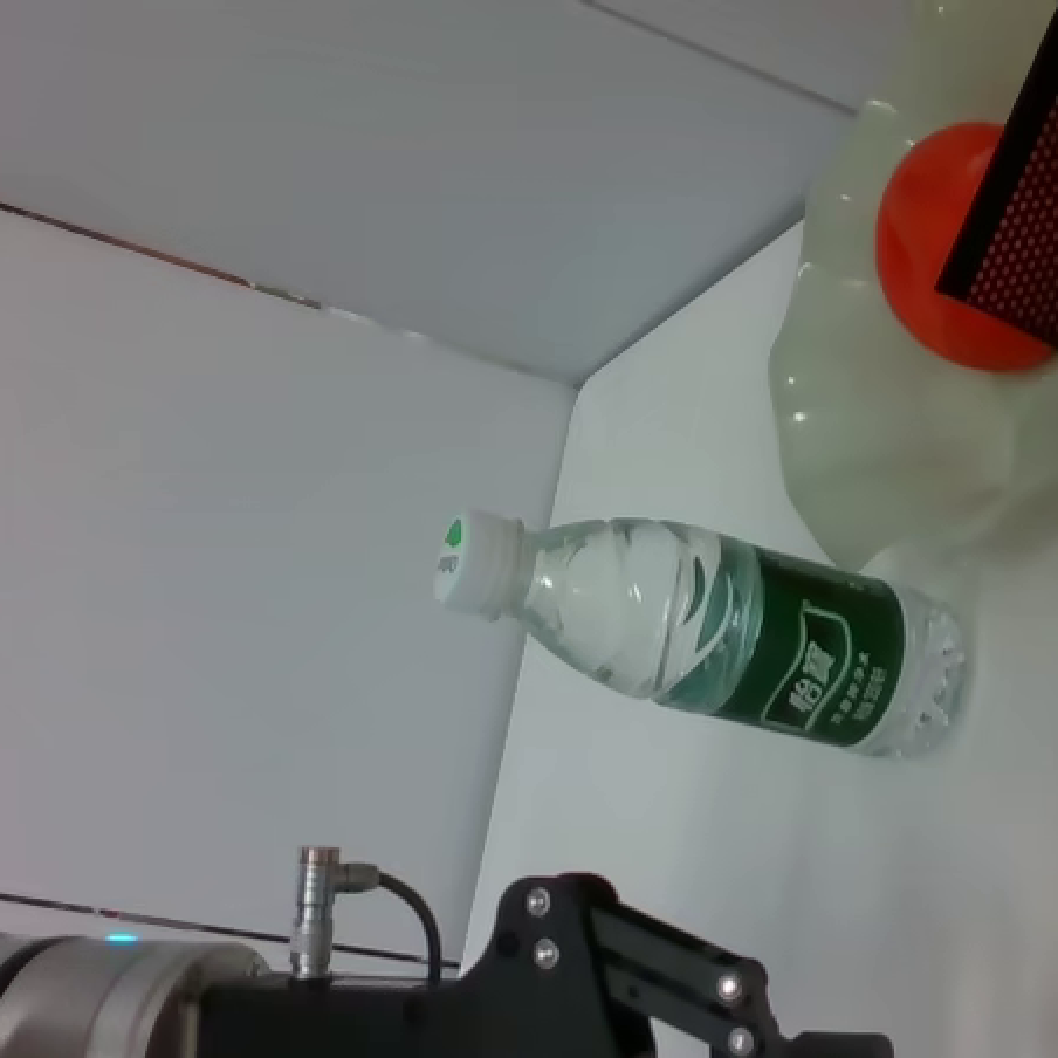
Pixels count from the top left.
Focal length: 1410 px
**Question:** Along its longest axis, how long is the bottle near 689,619?
**Answer:** around 7.0 inches

**Question:** Give your best guess for how wide the bottle near 689,619 is.
**Answer:** around 2.3 inches

